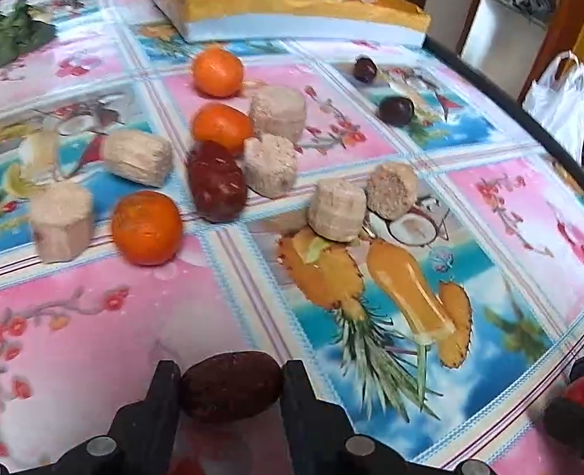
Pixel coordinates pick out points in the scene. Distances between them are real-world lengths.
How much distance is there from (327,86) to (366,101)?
0.033 m

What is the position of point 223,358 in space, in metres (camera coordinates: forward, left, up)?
(0.114, 0.021, -0.037)

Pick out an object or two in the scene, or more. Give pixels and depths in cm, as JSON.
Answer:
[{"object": "flowered tablecloth", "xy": [81, 349], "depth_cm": 12.6}, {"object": "bigger red date", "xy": [214, 181], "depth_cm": 16.5}, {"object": "yellow-rimmed tray", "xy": [284, 2], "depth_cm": 30.7}, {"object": "dark red date", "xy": [232, 394], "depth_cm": 10.6}]

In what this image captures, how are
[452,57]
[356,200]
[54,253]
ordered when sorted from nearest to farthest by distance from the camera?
[54,253] → [356,200] → [452,57]

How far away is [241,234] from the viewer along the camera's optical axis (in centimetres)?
17.7

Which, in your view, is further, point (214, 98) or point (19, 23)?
point (19, 23)

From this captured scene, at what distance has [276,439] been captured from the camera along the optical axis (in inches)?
4.71

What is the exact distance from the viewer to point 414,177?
7.58 inches

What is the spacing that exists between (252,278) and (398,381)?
0.242ft

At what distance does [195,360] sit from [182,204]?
0.265 feet

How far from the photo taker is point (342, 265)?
176 millimetres

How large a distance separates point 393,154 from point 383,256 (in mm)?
90

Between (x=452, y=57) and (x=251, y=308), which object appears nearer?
(x=251, y=308)

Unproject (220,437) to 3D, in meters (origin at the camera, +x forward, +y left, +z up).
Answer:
(0.116, 0.022, -0.067)

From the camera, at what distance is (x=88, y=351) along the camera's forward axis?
0.126 meters

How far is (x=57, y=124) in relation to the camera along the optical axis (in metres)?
0.209

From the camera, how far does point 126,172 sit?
174 millimetres

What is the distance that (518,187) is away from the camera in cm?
25.9
